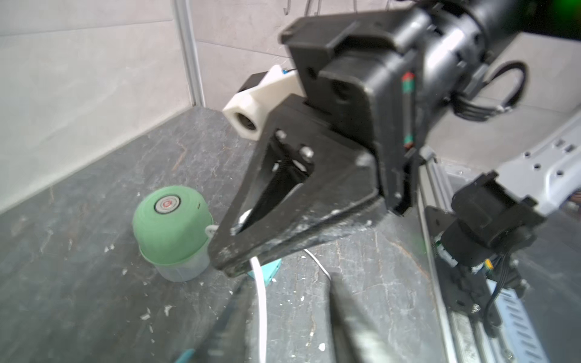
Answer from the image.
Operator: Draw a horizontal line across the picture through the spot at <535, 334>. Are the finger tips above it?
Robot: Yes
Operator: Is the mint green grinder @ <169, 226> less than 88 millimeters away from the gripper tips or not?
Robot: No
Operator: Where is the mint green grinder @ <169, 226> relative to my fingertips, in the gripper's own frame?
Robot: Left 136 millimeters / down 67 millimeters / forward 118 millimeters
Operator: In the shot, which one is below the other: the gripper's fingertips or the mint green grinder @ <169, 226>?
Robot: The gripper's fingertips
